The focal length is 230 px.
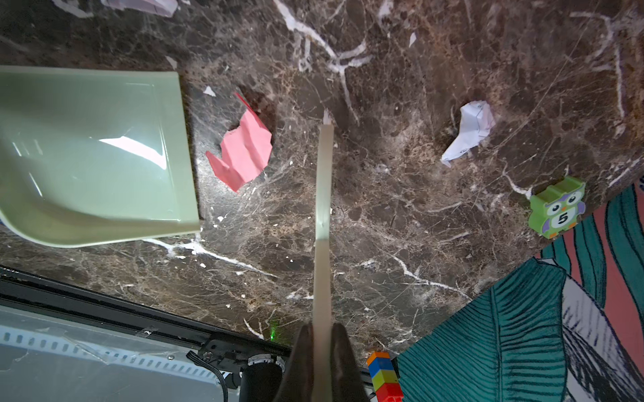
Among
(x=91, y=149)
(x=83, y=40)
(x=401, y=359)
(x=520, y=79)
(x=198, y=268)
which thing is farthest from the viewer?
(x=401, y=359)

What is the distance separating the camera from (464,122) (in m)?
0.208

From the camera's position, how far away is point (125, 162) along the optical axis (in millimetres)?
193

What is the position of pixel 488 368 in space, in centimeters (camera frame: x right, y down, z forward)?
(28.9, 25.5, 38.4)

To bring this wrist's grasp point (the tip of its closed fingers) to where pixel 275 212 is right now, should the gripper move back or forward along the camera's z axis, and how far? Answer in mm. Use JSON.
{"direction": "forward", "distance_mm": 145}

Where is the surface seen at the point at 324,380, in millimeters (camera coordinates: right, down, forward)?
(2, 53, 74)

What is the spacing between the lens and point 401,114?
207 mm

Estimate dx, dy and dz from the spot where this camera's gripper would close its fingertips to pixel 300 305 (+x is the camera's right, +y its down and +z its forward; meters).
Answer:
(-0.025, 0.077, 0.226)

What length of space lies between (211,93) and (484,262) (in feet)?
1.305

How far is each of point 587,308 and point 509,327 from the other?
0.339 ft

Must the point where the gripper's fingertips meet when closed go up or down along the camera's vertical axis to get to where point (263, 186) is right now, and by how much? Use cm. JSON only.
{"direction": "up", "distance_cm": 7.1}

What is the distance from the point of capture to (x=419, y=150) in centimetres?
22.8

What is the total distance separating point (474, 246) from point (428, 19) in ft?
0.870

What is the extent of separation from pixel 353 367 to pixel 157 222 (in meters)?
0.234

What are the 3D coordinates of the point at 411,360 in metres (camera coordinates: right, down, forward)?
(0.199, 0.307, 0.487)

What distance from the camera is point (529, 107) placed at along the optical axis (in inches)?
8.72

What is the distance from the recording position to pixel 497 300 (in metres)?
0.417

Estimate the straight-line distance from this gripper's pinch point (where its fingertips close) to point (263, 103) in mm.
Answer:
166

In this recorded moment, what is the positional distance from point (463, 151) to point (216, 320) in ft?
1.175

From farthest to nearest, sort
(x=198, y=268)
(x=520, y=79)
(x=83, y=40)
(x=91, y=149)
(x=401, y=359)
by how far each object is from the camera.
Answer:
(x=401, y=359) → (x=198, y=268) → (x=520, y=79) → (x=91, y=149) → (x=83, y=40)

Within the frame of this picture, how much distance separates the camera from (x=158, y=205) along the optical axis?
216 mm

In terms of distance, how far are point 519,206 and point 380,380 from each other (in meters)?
0.332

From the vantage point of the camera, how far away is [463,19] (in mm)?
177

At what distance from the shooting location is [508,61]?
0.646ft

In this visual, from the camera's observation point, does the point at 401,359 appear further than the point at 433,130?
Yes

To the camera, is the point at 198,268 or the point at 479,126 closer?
the point at 479,126

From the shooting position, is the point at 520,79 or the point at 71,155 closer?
the point at 71,155
